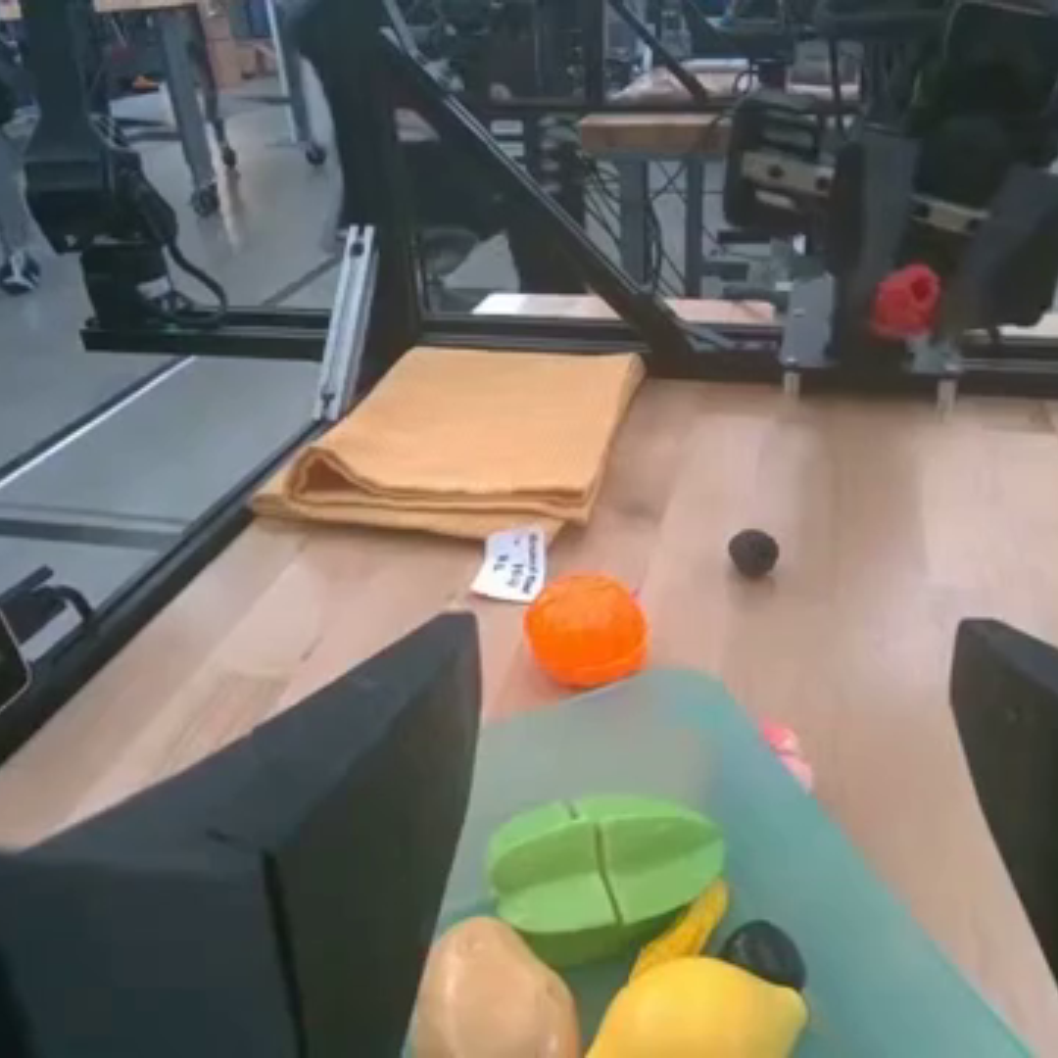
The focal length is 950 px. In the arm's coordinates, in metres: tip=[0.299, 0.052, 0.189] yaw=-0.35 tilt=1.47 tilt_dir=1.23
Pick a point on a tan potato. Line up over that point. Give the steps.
Tan potato: at (495, 1012)
Going straight down, the gripper lands: below the picture
Error right in the picture ≈ -0.048 m
Error up in the picture ≈ 0.074 m
Picture right, in the arm's axes = (cos(yaw), sin(yaw)) = (cos(-0.35), sin(-0.35)) = (0.939, -0.343)
Picture up, in the arm's axes = (-sin(yaw), cos(yaw)) = (0.343, 0.939)
Move = error right × picture right + error up × picture up = -0.048 × (0.939, -0.343) + 0.074 × (0.343, 0.939) = (-0.020, 0.086) m
Target = tip + move = (0.299, 0.052) + (-0.020, 0.086) = (0.279, 0.138) m
Length of the move = √((-0.020)² + 0.086²) = 0.088 m
Lined up already (within 0.02 m)? 0.088 ≥ 0.02, so no
